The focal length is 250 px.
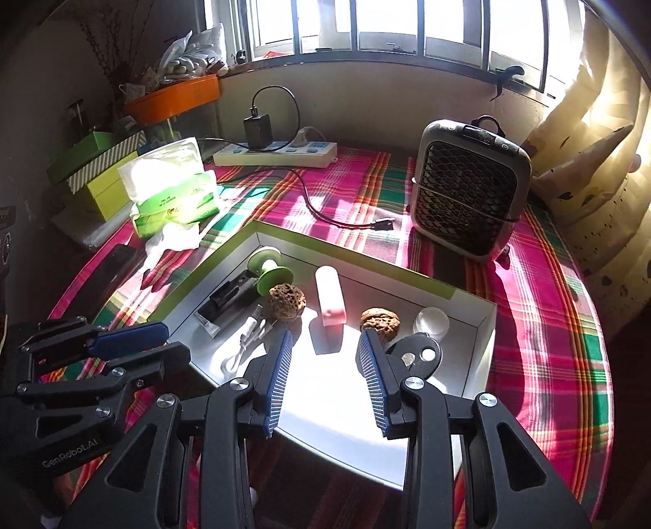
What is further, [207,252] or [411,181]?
[411,181]

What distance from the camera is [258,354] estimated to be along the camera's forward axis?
183mm

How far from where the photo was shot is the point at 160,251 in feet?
0.860

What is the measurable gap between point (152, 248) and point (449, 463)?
35.6 cm

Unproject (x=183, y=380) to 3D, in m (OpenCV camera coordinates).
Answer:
(-0.114, 0.088, 0.168)

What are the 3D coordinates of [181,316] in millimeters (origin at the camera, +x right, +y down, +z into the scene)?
(-128, 39, 199)

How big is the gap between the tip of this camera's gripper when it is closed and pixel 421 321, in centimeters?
8.6

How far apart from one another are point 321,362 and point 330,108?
0.532m

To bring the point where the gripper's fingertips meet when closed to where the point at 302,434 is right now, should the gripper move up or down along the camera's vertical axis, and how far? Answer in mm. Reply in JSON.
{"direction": "down", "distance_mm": 71}

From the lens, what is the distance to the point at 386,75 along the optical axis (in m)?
0.386

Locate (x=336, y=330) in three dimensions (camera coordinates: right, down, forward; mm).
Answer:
(10, 46, 196)

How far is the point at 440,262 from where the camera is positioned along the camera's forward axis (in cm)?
24.0

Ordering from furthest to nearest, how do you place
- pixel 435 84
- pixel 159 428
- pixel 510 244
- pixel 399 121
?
1. pixel 399 121
2. pixel 435 84
3. pixel 510 244
4. pixel 159 428

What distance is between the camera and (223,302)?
0.632 ft

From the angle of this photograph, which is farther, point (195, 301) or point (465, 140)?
point (195, 301)

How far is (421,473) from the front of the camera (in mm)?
42

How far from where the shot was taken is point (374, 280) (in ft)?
0.697

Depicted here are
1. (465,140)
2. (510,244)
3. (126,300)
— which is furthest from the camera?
(510,244)

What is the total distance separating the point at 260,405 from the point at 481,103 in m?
0.579

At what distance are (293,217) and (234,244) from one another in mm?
95

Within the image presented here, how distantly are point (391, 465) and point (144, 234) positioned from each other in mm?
382

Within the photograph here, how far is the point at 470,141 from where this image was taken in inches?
6.64

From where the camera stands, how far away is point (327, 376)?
0.558ft

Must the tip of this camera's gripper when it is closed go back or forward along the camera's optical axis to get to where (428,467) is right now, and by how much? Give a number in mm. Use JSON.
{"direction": "back", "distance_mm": 86}

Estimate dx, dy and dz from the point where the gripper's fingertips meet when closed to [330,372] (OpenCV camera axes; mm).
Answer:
(4, 35, 43)

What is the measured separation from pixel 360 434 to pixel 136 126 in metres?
0.765

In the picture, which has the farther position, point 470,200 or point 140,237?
point 140,237
